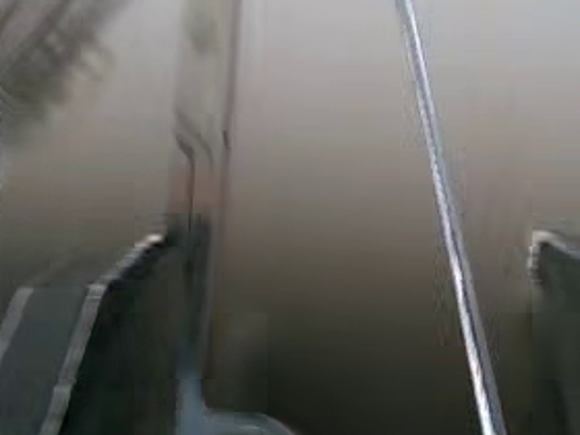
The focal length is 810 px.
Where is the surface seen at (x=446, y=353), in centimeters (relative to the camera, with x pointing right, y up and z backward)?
(1.9, -1.6, -9.7)

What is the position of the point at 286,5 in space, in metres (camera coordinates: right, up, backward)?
(-0.001, 0.035, -0.133)

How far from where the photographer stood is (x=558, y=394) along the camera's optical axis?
0.09 m

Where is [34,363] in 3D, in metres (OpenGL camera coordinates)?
(-0.020, -0.012, -0.063)

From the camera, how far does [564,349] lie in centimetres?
8.3

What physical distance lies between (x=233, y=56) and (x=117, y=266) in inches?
2.48

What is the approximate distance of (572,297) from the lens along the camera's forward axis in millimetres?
83

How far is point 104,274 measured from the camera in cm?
7.4

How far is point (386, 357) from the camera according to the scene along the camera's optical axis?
98mm

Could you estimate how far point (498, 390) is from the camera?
0.09 metres

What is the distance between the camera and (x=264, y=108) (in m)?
0.12

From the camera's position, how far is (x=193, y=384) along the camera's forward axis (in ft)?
0.36

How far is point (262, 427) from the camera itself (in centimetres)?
9.7
